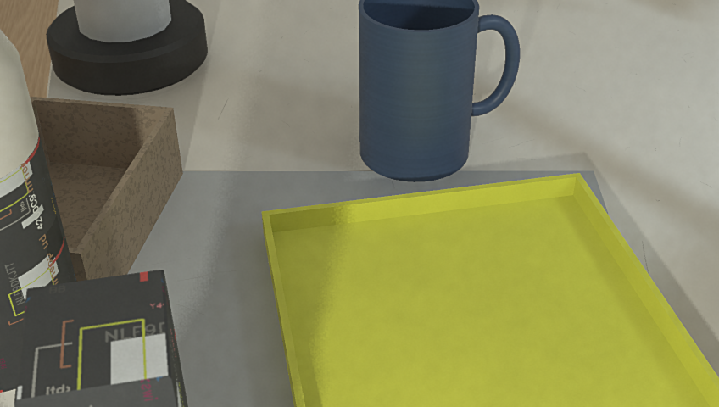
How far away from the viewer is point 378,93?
1.957 feet

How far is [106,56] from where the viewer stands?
705mm

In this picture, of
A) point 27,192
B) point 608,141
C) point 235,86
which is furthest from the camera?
point 235,86

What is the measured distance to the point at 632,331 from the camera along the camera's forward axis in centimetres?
50.6

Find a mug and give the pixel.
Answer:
(423,84)

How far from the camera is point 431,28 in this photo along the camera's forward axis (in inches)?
25.08

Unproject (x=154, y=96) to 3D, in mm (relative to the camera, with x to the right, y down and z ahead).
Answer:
(-161, -84, 725)

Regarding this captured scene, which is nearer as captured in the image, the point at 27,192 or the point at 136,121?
the point at 27,192

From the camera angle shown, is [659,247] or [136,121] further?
[136,121]

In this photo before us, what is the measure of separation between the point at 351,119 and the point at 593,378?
0.295 meters

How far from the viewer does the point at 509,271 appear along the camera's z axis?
54.6cm

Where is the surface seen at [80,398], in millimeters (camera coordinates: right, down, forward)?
(-71, 50, 236)

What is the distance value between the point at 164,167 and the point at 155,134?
0.028 meters

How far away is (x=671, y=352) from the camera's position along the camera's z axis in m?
0.492

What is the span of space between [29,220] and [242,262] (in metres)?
0.184

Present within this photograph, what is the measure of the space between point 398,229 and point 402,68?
101 mm

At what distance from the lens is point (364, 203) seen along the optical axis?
57.8 cm

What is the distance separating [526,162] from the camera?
646 mm
